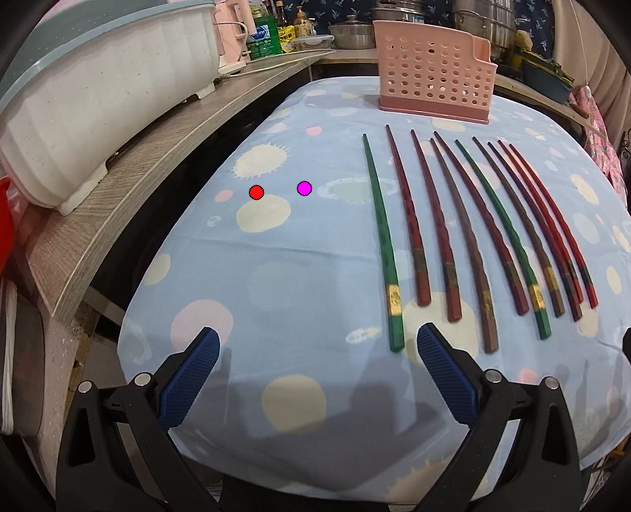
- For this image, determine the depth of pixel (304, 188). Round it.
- Somewhere near 21 centimeters.
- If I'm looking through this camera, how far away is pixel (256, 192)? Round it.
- Depth: 22 centimeters.
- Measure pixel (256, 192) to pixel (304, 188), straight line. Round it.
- Somewhere around 5 centimeters.
